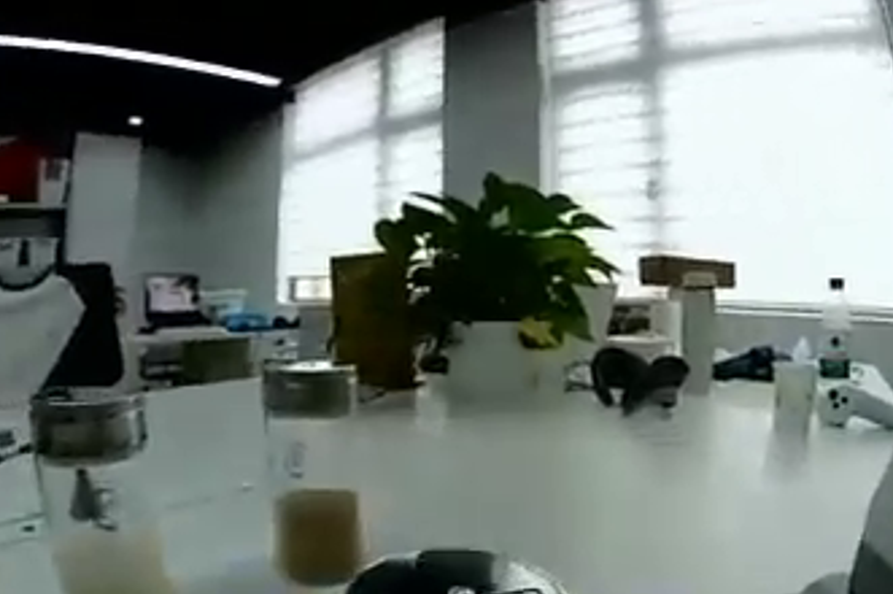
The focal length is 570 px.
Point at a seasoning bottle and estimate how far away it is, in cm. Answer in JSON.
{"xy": [308, 395], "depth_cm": 28.9}
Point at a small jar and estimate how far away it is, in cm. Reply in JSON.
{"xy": [93, 433], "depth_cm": 18.9}
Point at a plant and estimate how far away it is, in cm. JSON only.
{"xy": [505, 257], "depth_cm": 85.9}
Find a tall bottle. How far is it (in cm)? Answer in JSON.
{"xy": [834, 314], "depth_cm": 88.0}
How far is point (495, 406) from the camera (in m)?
0.866
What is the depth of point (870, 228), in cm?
169.0
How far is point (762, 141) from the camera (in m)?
1.945
